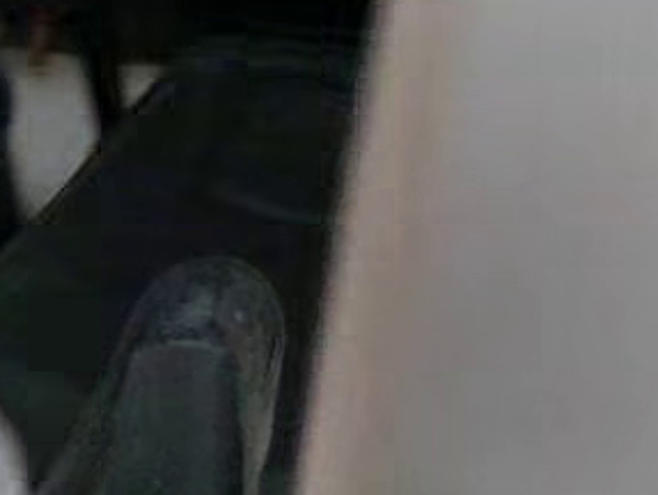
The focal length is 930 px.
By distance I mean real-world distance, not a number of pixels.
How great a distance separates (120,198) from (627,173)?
2.508ft

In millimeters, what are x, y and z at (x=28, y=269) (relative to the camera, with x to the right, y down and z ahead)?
(-245, 17, 743)

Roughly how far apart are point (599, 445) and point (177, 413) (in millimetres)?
30

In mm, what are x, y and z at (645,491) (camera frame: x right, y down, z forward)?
(21, 16, 62)

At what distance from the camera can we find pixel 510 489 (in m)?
0.062

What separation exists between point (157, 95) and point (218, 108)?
0.066m

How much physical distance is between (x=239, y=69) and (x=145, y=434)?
0.867 metres

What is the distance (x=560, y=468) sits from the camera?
0.062m

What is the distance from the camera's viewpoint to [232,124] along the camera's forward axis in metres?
0.858

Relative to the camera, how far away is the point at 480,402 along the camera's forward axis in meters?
0.062

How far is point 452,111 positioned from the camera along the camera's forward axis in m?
0.062

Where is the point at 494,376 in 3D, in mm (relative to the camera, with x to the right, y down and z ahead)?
(11, 9, 62)

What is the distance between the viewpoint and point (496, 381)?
62mm

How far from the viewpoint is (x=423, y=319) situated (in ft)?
0.205

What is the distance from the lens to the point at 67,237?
0.766m

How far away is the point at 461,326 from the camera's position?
62mm

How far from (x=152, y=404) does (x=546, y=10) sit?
39mm

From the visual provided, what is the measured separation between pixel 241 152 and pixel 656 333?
784 mm
